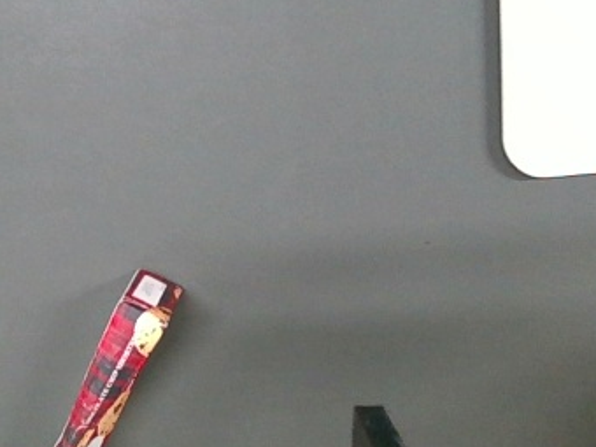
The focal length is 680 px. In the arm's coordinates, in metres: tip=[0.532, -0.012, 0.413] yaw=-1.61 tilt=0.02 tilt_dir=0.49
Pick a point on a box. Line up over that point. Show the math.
Box: pixel (104, 409)
Where the gripper would land: (188, 185)
Error right in the picture ≈ -0.066 m
Error up in the picture ≈ -0.169 m
Picture right, in the arm's axes = (cos(yaw), sin(yaw)) = (cos(-1.61), sin(-1.61)) = (-0.039, -0.999)
Picture up, in the arm's axes = (-sin(yaw), cos(yaw)) = (0.999, -0.039)
Move = error right × picture right + error up × picture up = -0.066 × (-0.039, -0.999) + (-0.169) × (0.999, -0.039) = (-0.166, 0.073) m
New position = tip + move = (0.532, -0.012) + (-0.166, 0.073) = (0.366, 0.061) m
Length of the move = √((-0.166)² + 0.073²) = 0.181 m
Lined up before the move (within 0.02 m)? 0.181 ≥ 0.02, so no
